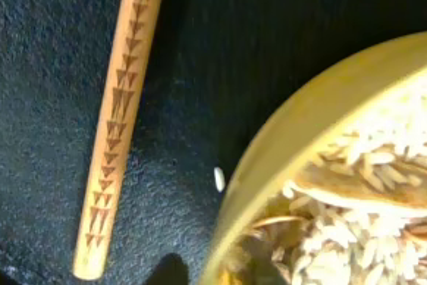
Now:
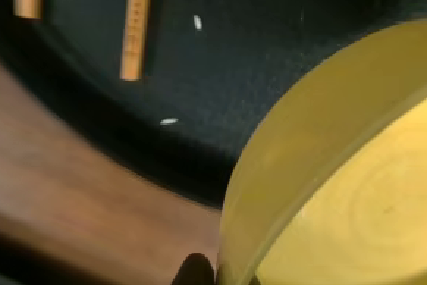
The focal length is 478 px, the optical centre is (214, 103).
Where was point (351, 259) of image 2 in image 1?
out of view
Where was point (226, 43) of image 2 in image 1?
hidden
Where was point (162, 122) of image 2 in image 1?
out of view
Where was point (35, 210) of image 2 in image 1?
out of view
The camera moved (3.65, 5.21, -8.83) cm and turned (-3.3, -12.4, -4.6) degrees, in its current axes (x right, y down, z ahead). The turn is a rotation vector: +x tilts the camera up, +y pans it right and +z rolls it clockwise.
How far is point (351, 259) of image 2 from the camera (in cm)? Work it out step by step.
Same point in image 1: out of view, so can't triangulate
Depth: about 13.1 cm
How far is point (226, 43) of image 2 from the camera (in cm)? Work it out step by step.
Same point in image 1: hidden, so can't triangulate
Depth: about 20.6 cm
